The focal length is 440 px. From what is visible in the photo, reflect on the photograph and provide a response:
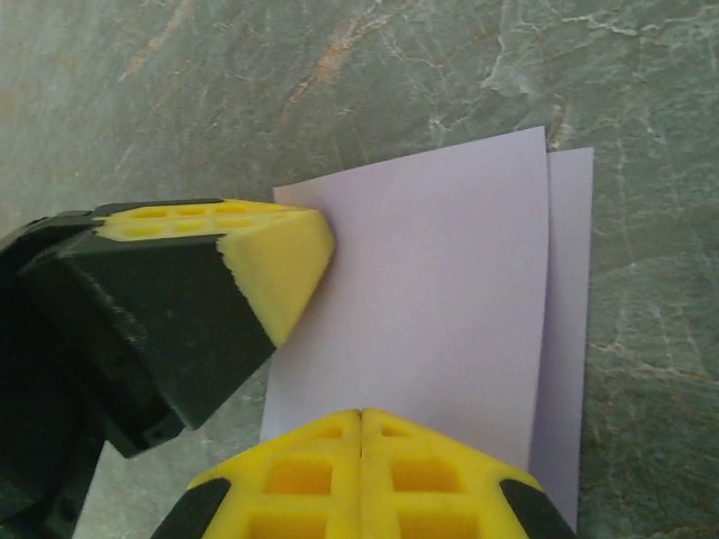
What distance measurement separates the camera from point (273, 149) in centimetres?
16.8

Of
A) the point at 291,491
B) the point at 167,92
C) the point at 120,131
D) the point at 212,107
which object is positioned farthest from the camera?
the point at 120,131

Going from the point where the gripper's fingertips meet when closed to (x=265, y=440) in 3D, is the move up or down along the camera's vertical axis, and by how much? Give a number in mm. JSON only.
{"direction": "down", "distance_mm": 31}

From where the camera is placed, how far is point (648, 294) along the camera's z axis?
88mm

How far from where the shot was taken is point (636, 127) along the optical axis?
9.1 centimetres

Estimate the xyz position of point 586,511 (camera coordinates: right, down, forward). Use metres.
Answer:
(0.048, 0.053, 0.094)

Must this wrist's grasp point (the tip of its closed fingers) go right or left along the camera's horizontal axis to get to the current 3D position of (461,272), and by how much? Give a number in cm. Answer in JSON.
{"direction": "right", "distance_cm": 2.5}

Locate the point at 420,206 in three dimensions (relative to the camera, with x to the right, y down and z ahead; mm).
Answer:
(16, -17, 124)

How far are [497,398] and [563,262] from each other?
0.037 metres

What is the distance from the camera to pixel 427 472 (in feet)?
0.237

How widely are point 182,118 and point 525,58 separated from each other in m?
0.170

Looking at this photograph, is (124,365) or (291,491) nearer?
(291,491)

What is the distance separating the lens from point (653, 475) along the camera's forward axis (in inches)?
3.42

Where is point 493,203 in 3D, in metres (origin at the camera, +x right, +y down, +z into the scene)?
(0.033, -0.016, 0.110)

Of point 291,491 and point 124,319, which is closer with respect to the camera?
point 291,491

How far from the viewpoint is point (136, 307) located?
0.106m

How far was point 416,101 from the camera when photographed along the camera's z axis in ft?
0.415

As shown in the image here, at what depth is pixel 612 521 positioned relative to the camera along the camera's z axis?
0.091 meters

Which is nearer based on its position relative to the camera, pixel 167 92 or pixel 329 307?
pixel 329 307

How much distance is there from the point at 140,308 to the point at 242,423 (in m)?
0.087

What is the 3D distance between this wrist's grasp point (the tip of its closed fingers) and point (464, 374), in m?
0.034

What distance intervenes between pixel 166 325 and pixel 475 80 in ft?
0.332

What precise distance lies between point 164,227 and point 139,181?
0.148 m

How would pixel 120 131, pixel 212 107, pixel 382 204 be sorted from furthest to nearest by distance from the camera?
pixel 120 131
pixel 212 107
pixel 382 204

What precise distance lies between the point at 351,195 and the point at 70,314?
0.084 metres

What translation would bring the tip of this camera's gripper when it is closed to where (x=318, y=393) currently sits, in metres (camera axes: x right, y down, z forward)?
(-0.016, 0.008, 0.054)

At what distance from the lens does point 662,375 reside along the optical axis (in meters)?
0.086
